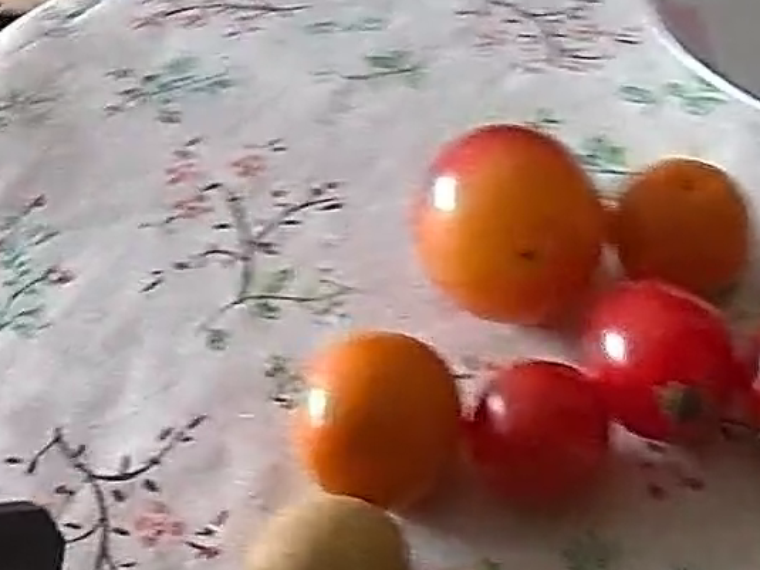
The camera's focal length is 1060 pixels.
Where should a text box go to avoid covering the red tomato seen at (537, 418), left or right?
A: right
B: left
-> B
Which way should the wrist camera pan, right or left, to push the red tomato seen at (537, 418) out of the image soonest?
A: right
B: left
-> B
